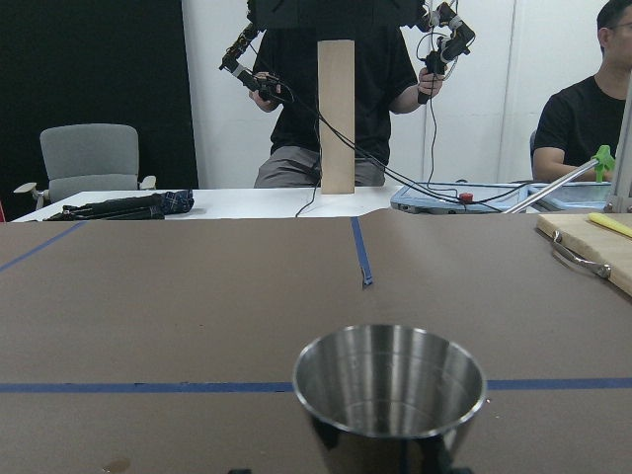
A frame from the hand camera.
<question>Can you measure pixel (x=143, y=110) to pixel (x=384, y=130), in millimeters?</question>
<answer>about 1313 mm</answer>
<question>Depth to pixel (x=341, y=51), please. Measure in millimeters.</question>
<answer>about 1165 mm</answer>
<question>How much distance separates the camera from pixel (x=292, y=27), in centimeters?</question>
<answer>about 114.5 cm</answer>
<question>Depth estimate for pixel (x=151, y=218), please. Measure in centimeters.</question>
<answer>about 100.5 cm</answer>
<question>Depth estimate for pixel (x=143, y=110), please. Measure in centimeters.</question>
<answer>about 229.4 cm</answer>
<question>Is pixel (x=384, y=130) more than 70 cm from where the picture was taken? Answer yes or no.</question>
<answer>yes</answer>
